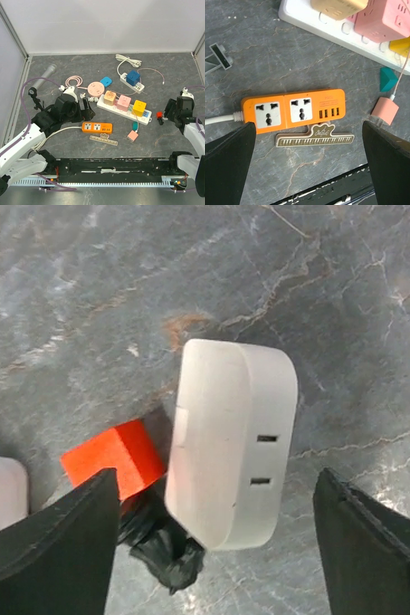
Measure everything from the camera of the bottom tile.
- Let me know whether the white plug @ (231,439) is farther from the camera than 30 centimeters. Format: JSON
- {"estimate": false}
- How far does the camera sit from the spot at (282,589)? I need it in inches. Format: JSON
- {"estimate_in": 7.5}
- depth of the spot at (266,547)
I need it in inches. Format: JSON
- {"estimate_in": 7.5}
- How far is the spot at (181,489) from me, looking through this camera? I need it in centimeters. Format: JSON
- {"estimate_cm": 17.1}
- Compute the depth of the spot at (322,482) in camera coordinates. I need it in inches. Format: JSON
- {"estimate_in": 5.4}
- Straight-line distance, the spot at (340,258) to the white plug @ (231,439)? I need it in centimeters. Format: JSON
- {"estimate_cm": 8.2}
